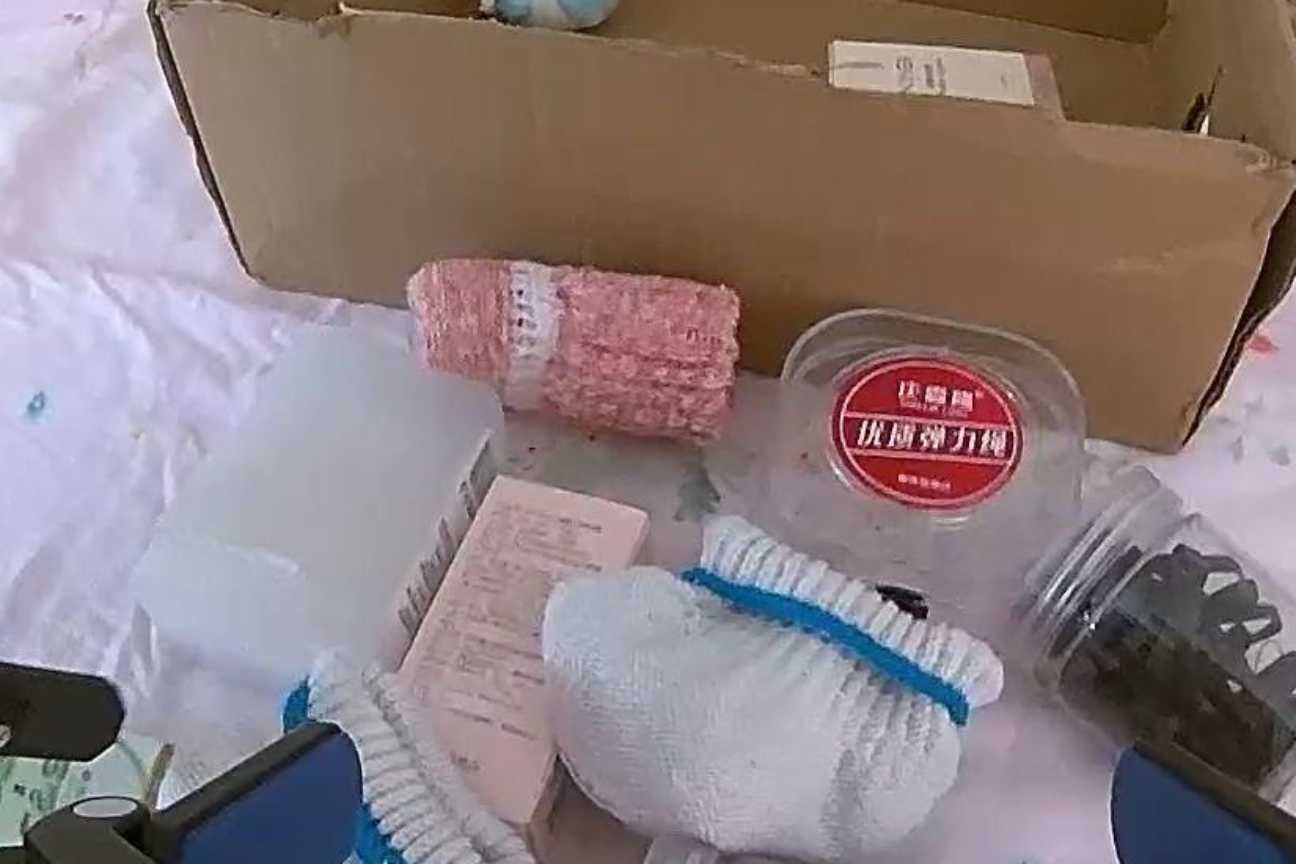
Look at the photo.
[request] Facing the lens head-on, would the red-lidded tub at column 932, row 424 be off to your right or left?
[reply] left
[request] Want the red-lidded tub at column 932, row 424 closer to the image centre? Push it from which side, right or left?
[reply] right
